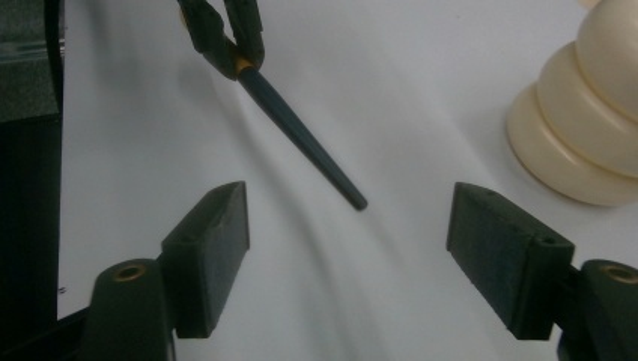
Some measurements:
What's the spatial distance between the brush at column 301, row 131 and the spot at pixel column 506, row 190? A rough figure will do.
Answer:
The distance is about 145 mm.
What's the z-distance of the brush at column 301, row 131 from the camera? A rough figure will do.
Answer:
Approximately 178 mm.
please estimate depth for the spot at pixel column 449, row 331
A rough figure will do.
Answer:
I'd estimate 168 mm.
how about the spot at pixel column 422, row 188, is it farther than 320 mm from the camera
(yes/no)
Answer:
no
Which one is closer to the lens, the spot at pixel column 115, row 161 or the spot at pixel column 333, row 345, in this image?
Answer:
The spot at pixel column 333, row 345 sits closer.
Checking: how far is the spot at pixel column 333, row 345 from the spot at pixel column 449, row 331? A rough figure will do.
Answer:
Close to 61 mm.
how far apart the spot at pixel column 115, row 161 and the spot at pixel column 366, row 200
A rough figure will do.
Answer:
~151 mm
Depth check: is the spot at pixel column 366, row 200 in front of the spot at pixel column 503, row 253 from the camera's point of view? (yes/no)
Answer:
no
